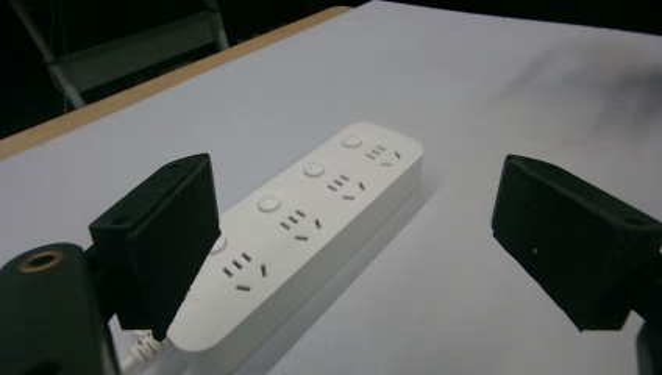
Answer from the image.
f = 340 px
Which one is more in the foreground, point (102, 25) or point (199, 117)?
1) point (102, 25)
2) point (199, 117)
2) point (199, 117)

Which is at less depth: point (33, 64) or point (119, 224)?
1) point (119, 224)
2) point (33, 64)
1) point (119, 224)

What's the depth of point (158, 313) in this frame?
1) 14.4 centimetres
2) 3.6 centimetres
3) 7.2 centimetres
4) 29.0 centimetres
3) 7.2 centimetres

I need to know which is nearer the camera, point (144, 353) or point (492, 260).
1) point (144, 353)
2) point (492, 260)
1) point (144, 353)

